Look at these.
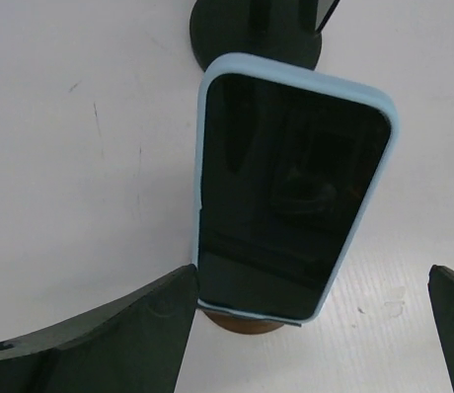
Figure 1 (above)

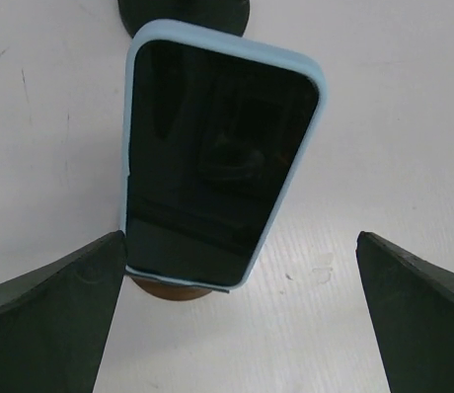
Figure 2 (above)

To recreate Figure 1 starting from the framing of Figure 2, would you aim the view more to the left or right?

Left.

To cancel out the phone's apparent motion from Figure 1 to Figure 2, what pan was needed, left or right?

Left.

